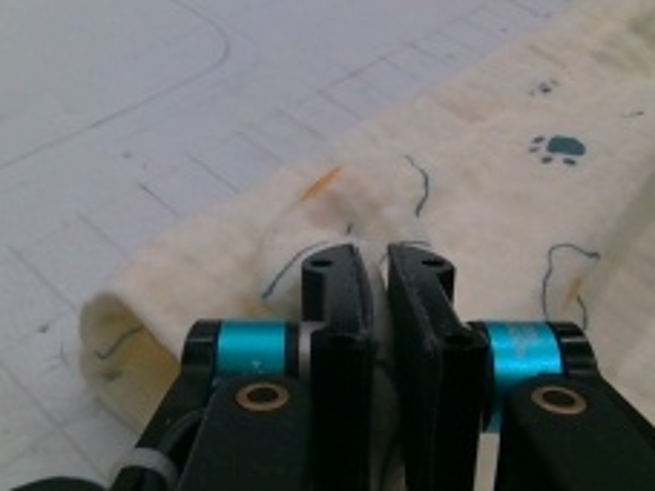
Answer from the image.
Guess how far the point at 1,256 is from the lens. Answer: The camera is 6.1 in from the point at 1,256.
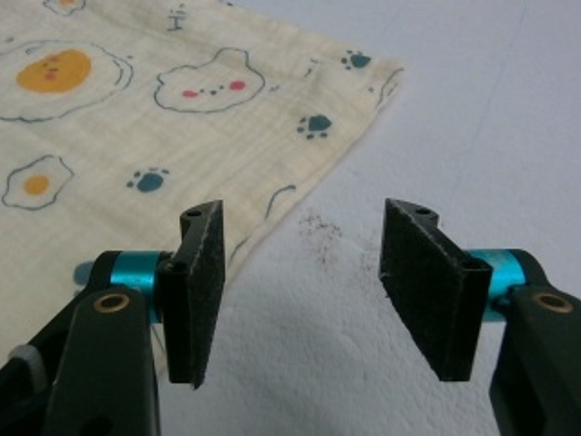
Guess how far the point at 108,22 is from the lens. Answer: The camera is 9.3 in from the point at 108,22.
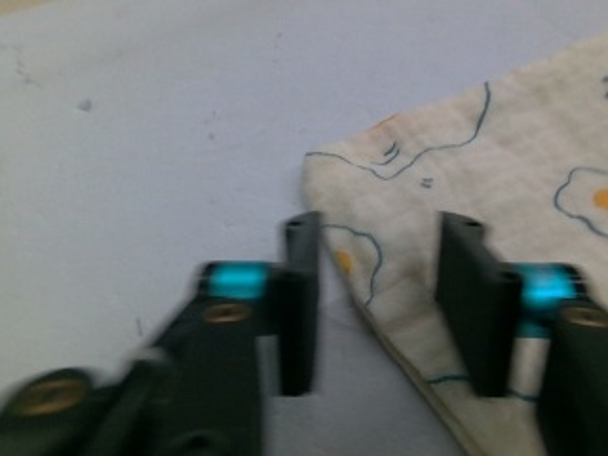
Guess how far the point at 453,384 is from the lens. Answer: The camera is 3.7 in from the point at 453,384.
